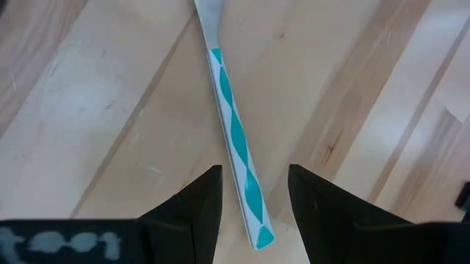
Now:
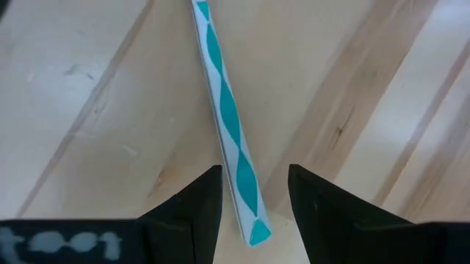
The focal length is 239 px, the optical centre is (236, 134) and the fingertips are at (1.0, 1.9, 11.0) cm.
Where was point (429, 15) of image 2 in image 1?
[407, 43]
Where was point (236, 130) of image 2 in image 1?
[243, 150]
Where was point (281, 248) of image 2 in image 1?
[284, 251]
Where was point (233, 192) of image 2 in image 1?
[241, 203]
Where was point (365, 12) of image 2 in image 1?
[350, 48]
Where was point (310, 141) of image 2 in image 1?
[306, 158]
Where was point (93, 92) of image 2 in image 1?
[127, 123]
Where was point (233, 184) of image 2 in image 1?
[241, 196]
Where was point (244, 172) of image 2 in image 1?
[250, 186]
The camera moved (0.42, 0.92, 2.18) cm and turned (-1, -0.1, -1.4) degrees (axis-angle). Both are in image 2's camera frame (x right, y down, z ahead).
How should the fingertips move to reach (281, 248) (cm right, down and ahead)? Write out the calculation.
Same point in image 1: (284, 251)
Lens distortion: small
With the camera's turn undone = (284, 251) rotated by (1, 0.1, 1.4) degrees = (281, 247)
Shift in y = 247 - 248 = -1 px, too small to triangulate
Estimated depth ≈ 13.5 cm
Right of the camera = (x - centre x) * depth / focal length = (281 - 236) * 13.5 / 239 = 2.5 cm
Down from the camera = (y - centre y) * depth / focal length = (248 - 134) * 13.5 / 239 = 6.4 cm
From the fingertips = (right, down, depth) - fingertips = (2.5, 6.4, 13.5) - (1.0, 1.9, 11.0) = (1.5, 4.5, 2.5) cm
Between the fingers? no
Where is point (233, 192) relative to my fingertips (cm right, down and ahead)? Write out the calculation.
Same point in image 1: (241, 203)
Lens distortion: small
With the camera's turn undone = (241, 203) rotated by (1, 0.1, 1.4) degrees = (240, 199)
Shift in x = 240 - 233 = 7 px, too small to triangulate
Estimated depth ≈ 11.7 cm
Right of the camera = (x - centre x) * depth / focal length = (233 - 236) * 11.7 / 239 = -0.1 cm
Down from the camera = (y - centre y) * depth / focal length = (192 - 134) * 11.7 / 239 = 2.8 cm
From the fingertips = (right, down, depth) - fingertips = (-0.1, 2.8, 11.7) - (1.0, 1.9, 11.0) = (-1.1, 0.9, 0.7) cm
Between the fingers? maybe
